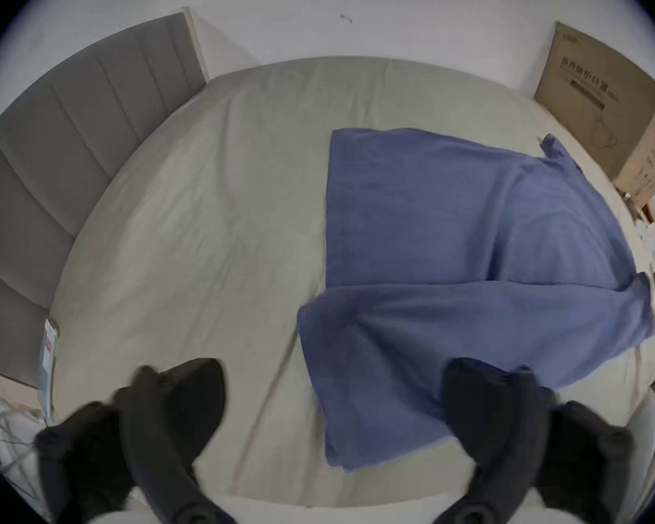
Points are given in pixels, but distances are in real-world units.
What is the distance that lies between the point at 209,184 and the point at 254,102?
0.915ft

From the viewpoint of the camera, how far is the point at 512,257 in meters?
0.18

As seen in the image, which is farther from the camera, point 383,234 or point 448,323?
point 383,234

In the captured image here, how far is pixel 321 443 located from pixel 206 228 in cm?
23.5

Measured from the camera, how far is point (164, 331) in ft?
0.56

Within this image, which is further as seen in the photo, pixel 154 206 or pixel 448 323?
pixel 154 206

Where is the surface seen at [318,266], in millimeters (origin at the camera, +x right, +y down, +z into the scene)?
(-8, 4, 196)

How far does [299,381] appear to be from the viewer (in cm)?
15.1

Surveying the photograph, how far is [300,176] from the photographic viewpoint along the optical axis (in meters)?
0.25

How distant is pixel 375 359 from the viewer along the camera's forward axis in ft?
0.45

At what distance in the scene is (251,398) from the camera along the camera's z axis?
5.72 inches

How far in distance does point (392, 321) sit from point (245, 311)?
0.12 metres

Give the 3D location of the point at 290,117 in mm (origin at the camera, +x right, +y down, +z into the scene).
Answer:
(-65, -252, 335)

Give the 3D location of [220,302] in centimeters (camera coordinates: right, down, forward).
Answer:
(-9.6, 3.6, 18.5)

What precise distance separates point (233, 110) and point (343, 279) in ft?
1.48

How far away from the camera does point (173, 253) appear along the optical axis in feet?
0.70

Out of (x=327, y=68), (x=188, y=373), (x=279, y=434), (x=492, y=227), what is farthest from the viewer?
(x=327, y=68)

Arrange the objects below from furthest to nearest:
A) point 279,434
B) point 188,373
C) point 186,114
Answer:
point 186,114
point 279,434
point 188,373

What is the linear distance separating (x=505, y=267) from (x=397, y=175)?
155mm

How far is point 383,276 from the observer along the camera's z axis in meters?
0.18

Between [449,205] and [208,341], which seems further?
[449,205]

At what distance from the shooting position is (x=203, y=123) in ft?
1.24

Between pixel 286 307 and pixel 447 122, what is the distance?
0.41 meters
